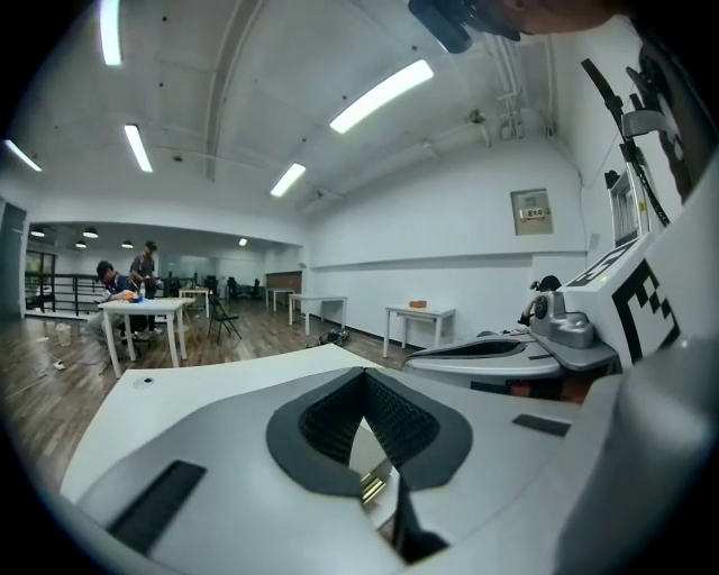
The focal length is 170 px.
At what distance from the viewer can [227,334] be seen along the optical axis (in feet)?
8.336

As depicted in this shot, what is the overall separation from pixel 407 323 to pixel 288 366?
7.977 feet

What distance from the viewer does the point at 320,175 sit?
10.229 feet

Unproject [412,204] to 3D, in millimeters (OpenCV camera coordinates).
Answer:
(798, -1276, 2500)

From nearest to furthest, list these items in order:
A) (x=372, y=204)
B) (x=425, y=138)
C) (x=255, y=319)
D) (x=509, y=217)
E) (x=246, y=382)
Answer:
(x=246, y=382), (x=509, y=217), (x=425, y=138), (x=372, y=204), (x=255, y=319)

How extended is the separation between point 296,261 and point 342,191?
273.9 centimetres

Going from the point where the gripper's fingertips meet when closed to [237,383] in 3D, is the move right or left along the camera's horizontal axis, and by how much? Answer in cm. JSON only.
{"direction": "left", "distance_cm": 34.6}

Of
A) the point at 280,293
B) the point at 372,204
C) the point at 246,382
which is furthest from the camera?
the point at 280,293

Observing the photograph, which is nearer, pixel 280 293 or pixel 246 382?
pixel 246 382

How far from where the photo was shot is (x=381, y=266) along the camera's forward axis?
10.008 ft

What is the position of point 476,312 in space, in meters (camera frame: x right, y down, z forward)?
(1.485, 0.361, 1.959)

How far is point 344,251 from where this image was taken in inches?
143.66

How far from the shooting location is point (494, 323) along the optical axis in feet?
5.881

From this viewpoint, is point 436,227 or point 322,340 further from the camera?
point 322,340

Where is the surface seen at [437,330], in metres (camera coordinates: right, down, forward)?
(0.845, 0.516, 1.794)

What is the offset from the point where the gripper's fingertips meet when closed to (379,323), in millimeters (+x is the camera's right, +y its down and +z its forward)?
(299, 667, 2977)

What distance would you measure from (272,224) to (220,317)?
107.36 inches

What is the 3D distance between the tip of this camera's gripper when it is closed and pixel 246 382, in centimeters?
47.1

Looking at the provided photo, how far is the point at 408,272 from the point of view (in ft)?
8.792

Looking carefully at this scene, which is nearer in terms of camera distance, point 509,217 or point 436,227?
point 509,217

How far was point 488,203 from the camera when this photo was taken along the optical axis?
5.703ft

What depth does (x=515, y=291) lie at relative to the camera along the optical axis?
5.347 ft

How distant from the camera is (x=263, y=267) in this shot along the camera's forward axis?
569.6cm

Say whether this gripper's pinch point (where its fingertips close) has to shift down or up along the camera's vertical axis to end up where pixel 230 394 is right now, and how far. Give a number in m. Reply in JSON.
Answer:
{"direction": "down", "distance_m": 0.214}

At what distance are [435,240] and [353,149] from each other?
2.035 metres

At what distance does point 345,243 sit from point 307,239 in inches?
66.50

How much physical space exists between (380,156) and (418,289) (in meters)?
2.249
